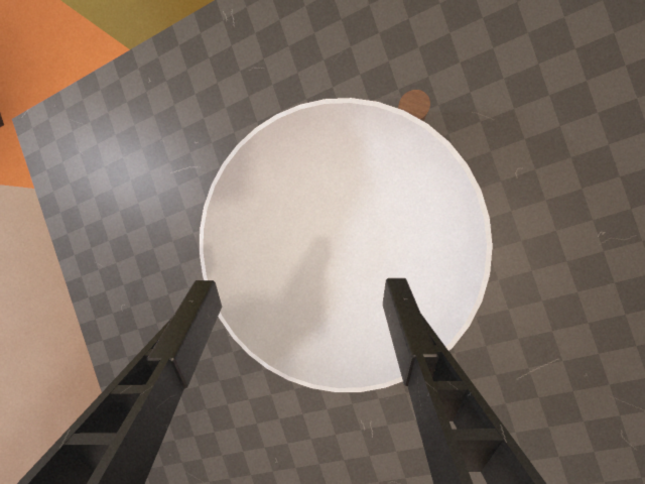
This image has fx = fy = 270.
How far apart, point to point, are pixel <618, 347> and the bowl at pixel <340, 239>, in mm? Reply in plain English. I get 226 mm.
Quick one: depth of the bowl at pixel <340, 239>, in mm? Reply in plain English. 238 mm.
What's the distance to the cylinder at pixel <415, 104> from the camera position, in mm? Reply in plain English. 188 mm or so.
